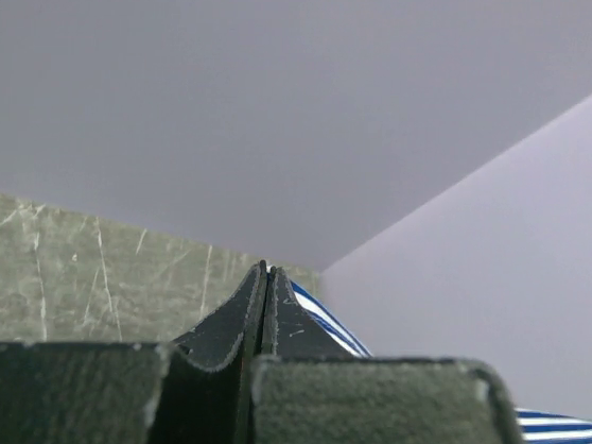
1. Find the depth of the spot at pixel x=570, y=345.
27.0 inches
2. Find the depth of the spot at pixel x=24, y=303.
22.3 inches
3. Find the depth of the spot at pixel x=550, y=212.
29.8 inches
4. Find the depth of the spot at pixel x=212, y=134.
24.8 inches
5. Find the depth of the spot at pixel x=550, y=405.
26.9 inches
